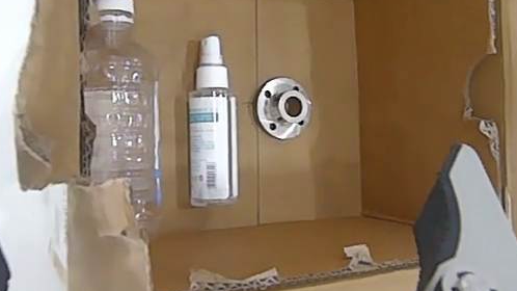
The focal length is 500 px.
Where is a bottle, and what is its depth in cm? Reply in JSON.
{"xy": [214, 164], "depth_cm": 40.0}
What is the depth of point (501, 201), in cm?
35.7
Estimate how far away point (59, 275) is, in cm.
38.8
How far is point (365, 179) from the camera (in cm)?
48.8
